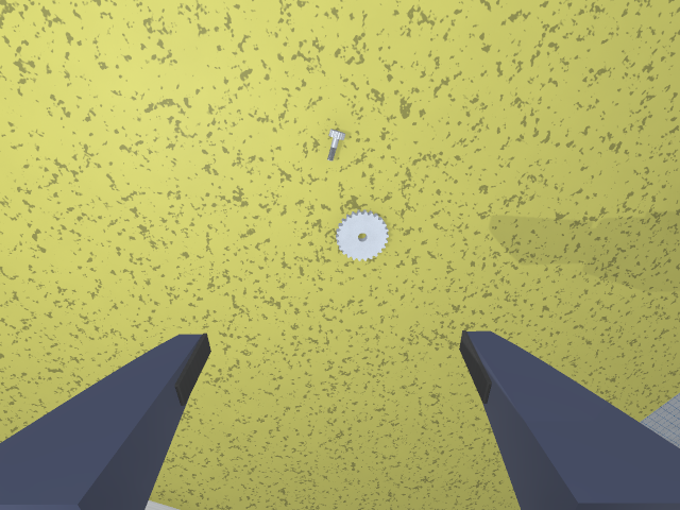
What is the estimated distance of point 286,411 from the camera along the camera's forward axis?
466mm

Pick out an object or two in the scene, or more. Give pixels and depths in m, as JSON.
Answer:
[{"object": "gear", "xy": [357, 227], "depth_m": 0.354}, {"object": "bolt", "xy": [335, 142], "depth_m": 0.316}]

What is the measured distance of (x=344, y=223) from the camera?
1.151ft

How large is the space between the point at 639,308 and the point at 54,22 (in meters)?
0.66

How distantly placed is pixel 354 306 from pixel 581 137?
28.5 cm

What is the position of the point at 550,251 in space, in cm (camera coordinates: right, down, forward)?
(23.5, -0.4, 38.8)

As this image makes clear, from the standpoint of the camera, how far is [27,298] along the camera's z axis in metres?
0.37

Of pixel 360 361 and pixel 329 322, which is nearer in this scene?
pixel 329 322

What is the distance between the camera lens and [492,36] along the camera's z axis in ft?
0.98

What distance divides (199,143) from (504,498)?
2.283ft

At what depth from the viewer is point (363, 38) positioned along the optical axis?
0.29 meters

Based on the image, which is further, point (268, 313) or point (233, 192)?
point (268, 313)

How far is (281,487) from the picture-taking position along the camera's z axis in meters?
0.53

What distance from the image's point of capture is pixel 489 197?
0.36 meters

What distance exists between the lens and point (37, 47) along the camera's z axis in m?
0.28

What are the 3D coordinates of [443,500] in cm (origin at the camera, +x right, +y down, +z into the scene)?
(17.0, 40.3, 57.1)

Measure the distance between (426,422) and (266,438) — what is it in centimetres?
22.5

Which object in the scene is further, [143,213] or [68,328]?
[68,328]
